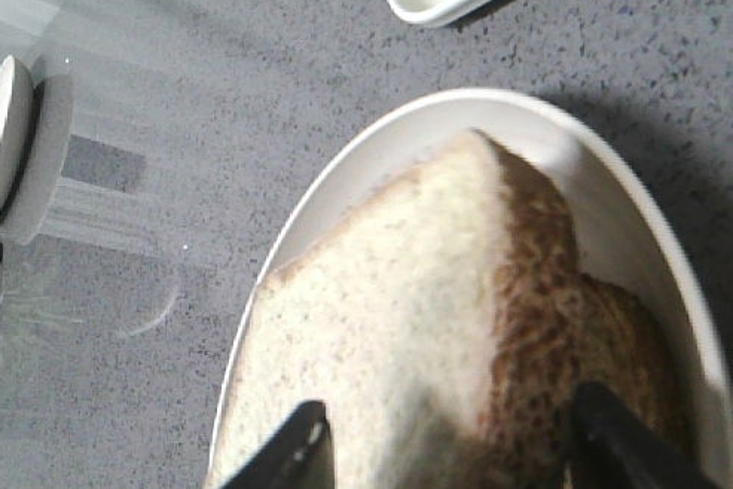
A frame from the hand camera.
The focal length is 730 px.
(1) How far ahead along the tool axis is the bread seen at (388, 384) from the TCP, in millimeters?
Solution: 24
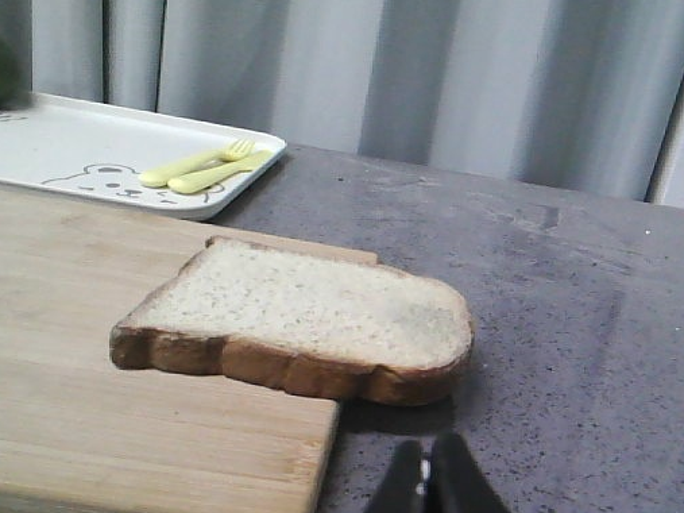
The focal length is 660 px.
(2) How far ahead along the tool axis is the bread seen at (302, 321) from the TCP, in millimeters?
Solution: 161
